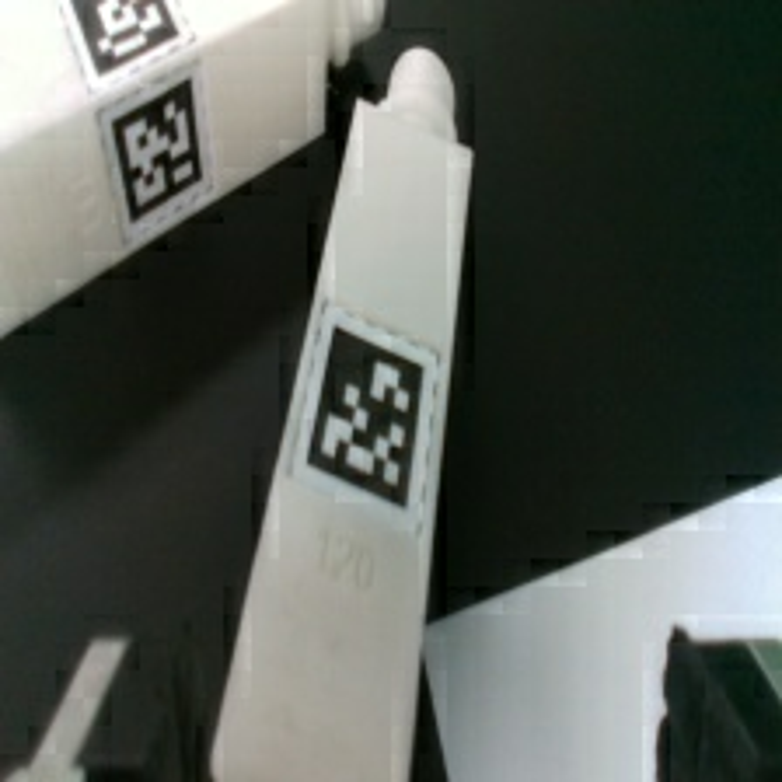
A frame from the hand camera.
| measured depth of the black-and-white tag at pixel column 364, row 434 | 10.8 centimeters. |
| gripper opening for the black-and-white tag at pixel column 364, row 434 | 2.6 centimeters. |
